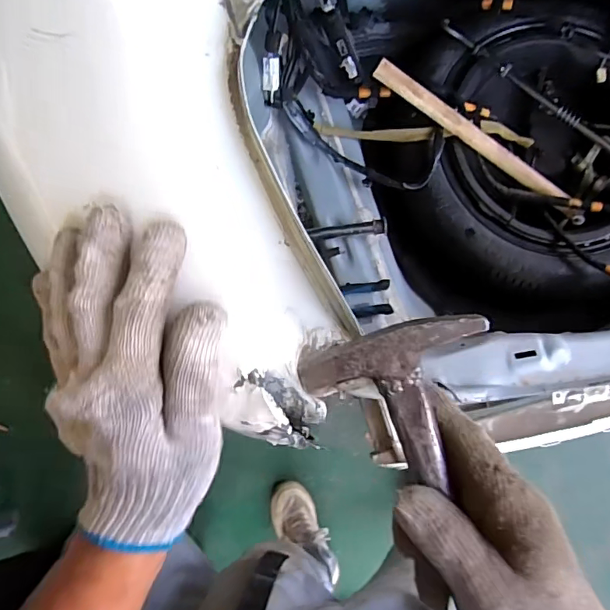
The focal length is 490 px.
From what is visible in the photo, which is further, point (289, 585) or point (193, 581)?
point (193, 581)

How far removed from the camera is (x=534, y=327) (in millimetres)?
834

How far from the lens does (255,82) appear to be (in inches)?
29.52

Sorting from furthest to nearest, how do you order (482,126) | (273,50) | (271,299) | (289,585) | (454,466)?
1. (482,126)
2. (273,50)
3. (289,585)
4. (271,299)
5. (454,466)

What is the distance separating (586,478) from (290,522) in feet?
2.937

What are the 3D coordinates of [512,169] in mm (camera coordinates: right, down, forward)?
(362, -236, 838)

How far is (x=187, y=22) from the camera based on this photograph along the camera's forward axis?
0.296m

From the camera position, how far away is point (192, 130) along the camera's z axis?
30.1 cm

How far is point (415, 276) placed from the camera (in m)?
0.892

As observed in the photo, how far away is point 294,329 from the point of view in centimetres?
31.7

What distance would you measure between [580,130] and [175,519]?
942mm

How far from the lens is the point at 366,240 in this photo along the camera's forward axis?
834 millimetres

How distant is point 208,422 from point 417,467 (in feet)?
0.370

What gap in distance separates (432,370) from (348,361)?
1.132 feet

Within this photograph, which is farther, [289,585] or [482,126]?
[482,126]

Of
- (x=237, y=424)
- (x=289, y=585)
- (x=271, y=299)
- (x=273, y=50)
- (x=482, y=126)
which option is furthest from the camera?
(x=482, y=126)

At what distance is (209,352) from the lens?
0.838 ft

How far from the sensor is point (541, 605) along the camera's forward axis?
0.216 metres

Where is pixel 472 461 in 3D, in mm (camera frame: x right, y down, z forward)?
(87, 81, 244)

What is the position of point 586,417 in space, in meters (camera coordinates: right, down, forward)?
(0.463, 0.185, 0.767)

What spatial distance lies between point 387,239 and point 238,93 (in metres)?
0.570

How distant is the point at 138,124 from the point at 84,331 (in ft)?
0.393
